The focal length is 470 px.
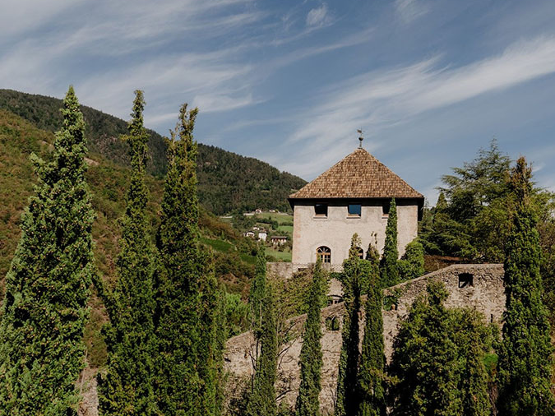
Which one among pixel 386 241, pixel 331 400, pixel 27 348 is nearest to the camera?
pixel 27 348

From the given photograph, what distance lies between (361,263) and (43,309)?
17854mm

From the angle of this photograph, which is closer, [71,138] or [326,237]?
[71,138]

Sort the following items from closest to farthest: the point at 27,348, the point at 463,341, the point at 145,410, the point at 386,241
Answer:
1. the point at 27,348
2. the point at 145,410
3. the point at 463,341
4. the point at 386,241

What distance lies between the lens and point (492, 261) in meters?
25.0

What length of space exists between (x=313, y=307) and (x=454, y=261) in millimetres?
13624

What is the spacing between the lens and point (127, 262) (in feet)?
38.2

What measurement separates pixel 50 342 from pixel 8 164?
108 feet

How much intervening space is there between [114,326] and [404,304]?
1344 cm

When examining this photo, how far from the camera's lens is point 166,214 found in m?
12.3

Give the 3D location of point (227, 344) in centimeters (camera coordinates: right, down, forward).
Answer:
(-219, 602, 2061)

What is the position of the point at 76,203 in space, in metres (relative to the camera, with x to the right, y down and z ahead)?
(-3.86, -0.08, 9.18)

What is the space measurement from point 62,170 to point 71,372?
3.81 m

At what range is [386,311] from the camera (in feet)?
68.1

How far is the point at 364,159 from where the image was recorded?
2918cm

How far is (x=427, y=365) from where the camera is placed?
15.7 m

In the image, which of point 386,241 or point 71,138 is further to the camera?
point 386,241

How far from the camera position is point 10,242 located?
3012cm

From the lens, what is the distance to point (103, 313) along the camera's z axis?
2962 cm

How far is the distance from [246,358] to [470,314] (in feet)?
31.8

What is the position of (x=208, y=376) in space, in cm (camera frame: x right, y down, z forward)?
(-182, 448, 1237)

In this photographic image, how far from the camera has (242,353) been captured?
20.7 metres

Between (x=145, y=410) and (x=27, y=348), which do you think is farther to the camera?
(x=145, y=410)
